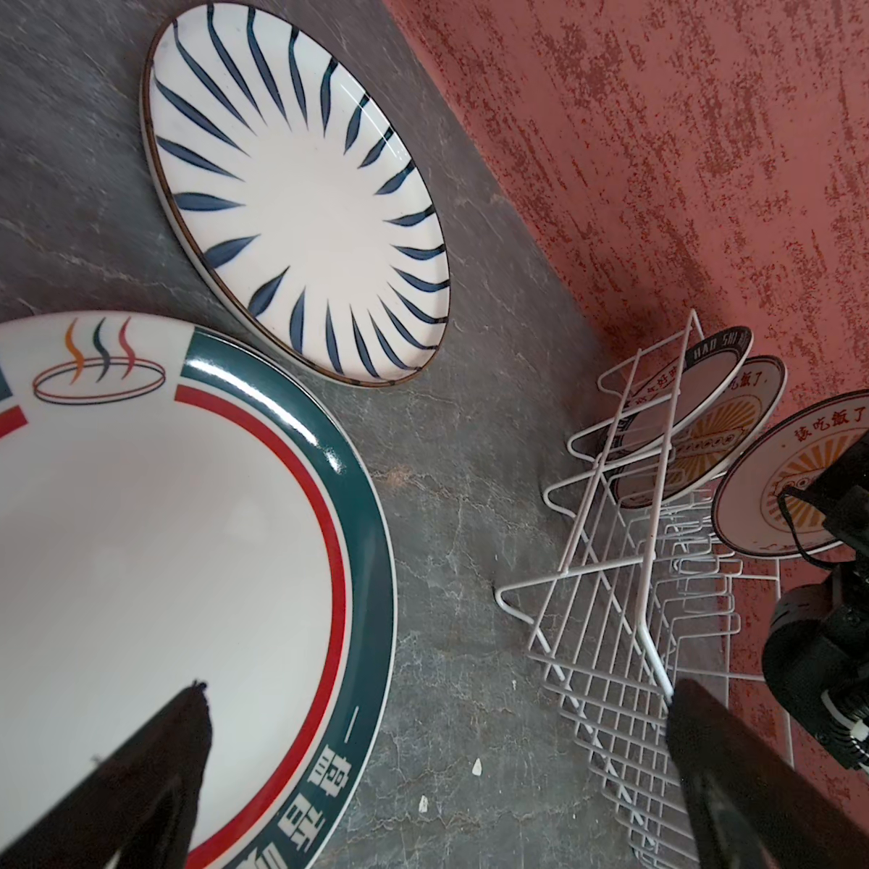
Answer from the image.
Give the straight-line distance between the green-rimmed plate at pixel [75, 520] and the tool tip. Looks like 13.4 centimetres.
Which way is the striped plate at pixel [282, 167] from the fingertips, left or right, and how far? About 8.2 centimetres to the left, I think.
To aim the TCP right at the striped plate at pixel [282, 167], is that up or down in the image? It's up.
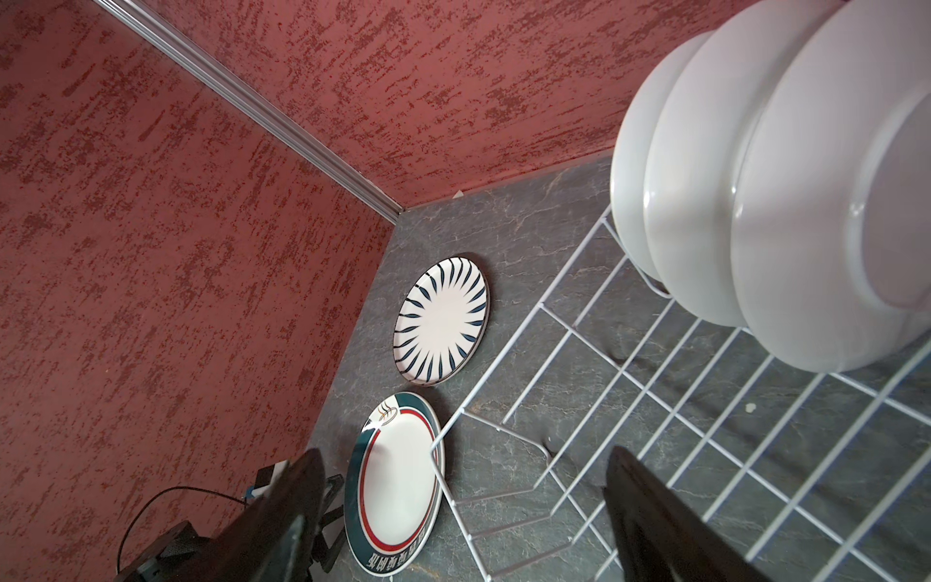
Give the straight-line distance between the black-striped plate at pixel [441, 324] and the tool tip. Looks like 42.8 centimetres.
